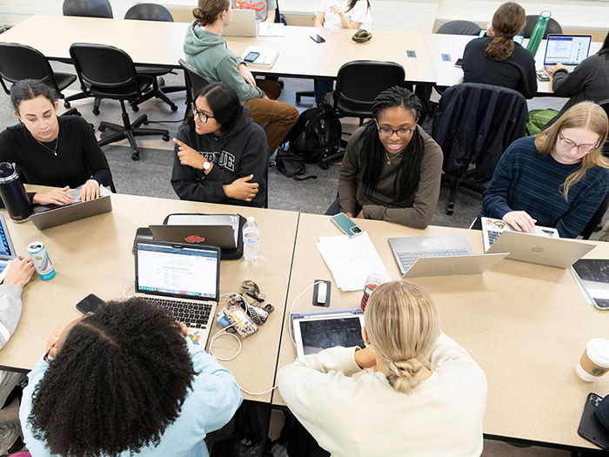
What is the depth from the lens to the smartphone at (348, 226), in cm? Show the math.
Edge pixels: (335, 214), (356, 235)
True size across the view ≈ 14.0 cm
Apparent size = √((356 − 335)² + (235 − 214)²) = 30 px
Focal length ≈ 410 px
Distance = focal length × true size ÷ apparent size = 410 × 14.0 ÷ 30 = 191.3 cm
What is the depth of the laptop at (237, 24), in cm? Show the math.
Edge pixels: (223, 29), (256, 29)
True size across the view ≈ 28.5 cm
Apparent size = 256 − 223 = 33 px
Distance = focal length × true size ÷ apparent size = 410 × 28.5 ÷ 33 = 354.1 cm
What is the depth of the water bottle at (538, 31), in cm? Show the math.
Edge pixels: (549, 11), (532, 55)
True size across the view ≈ 38.3 cm
Apparent size = √((549 − 532)² + (55 − 11)²) = 47 px
Distance = focal length × true size ÷ apparent size = 410 × 38.3 ÷ 47 = 334.1 cm
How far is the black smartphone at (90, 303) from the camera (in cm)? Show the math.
Edge pixels: (80, 312), (98, 297)
True size across the view ≈ 8.8 cm
Apparent size = √((98 − 80)² + (312 − 297)²) = 23 px
Distance = focal length × true size ÷ apparent size = 410 × 8.8 ÷ 23 = 156.9 cm
